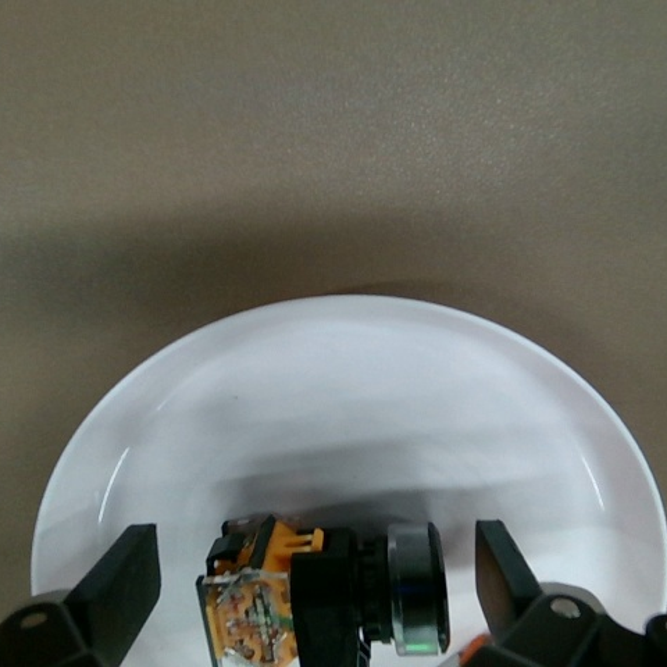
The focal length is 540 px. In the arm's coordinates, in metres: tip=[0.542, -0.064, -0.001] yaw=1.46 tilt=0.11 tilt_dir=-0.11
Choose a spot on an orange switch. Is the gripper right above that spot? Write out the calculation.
Orange switch: pixel (323, 591)
Where the gripper would land: (316, 531)
Offset right in the image ≈ 0.003 m
Offset up in the image ≈ -0.007 m
Image right, in the arm's axes = (cos(yaw), sin(yaw)) = (cos(1.46), sin(1.46)) = (0.111, 0.994)
Image up, in the arm's axes = (-sin(yaw), cos(yaw)) = (-0.994, 0.111)
Move = offset right × image right + offset up × image up = 0.003 × (0.111, 0.994) + (-0.007) × (-0.994, 0.111) = (0.007, 0.002) m
Target = tip + move = (0.542, -0.064) + (0.007, 0.002) = (0.549, -0.062) m
Distance to move = √(0.007² + 0.002²) = 0.007 m
Lined up (within 0.02 m)? 0.007 < 0.02, so yes
